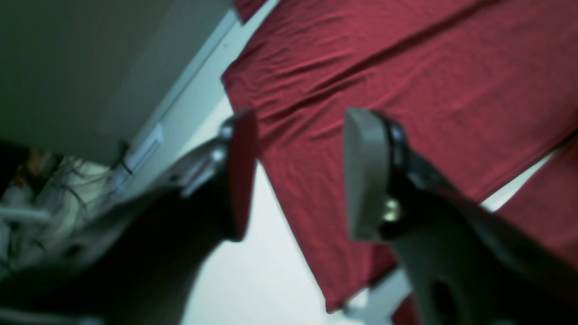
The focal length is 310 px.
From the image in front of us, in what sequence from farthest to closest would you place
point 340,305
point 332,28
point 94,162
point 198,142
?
point 94,162
point 198,142
point 332,28
point 340,305

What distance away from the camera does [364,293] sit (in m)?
0.295

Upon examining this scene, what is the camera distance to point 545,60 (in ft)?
0.797

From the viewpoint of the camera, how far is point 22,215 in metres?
1.143

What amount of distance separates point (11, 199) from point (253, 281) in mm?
1309

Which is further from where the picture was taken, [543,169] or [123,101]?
[123,101]

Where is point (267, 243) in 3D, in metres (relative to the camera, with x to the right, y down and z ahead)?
(-0.027, 0.103, 0.400)

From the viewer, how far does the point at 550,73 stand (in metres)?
0.239

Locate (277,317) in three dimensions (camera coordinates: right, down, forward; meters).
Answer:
(-0.012, 0.176, 0.355)

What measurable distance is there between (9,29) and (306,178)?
65.5 centimetres

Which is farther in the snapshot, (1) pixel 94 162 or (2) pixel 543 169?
(1) pixel 94 162

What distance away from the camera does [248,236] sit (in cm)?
42.9

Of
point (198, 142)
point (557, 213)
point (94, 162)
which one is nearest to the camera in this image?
point (557, 213)

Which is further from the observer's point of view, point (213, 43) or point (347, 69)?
point (213, 43)

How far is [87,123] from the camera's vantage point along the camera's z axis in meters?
0.770

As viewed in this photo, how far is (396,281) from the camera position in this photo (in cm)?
28.2

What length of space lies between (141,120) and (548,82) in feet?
2.707

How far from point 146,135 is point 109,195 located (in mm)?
200

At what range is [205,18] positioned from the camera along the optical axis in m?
0.704

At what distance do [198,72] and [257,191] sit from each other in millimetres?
393

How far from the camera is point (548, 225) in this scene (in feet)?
0.715

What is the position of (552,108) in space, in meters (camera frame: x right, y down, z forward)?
(0.214, -0.044, 0.233)

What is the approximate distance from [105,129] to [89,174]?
11.83 inches
